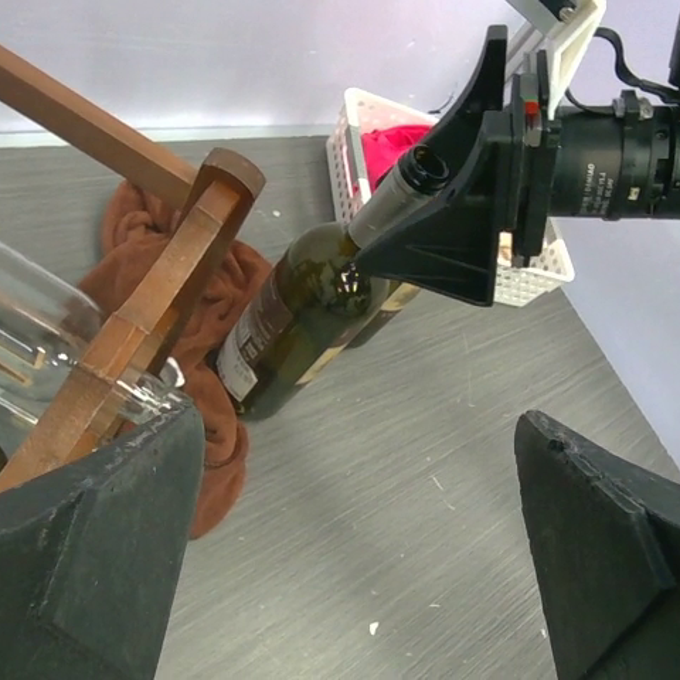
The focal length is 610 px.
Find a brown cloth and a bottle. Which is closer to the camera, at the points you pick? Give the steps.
Brown cloth: pixel (139, 223), depth: about 54.2 cm
Bottle: pixel (315, 303), depth: about 39.6 cm
Comparison: 39.6 < 54.2
Closer to the camera: bottle
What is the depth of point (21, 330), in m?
0.31
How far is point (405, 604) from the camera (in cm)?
52.1
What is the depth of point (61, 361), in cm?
31.1
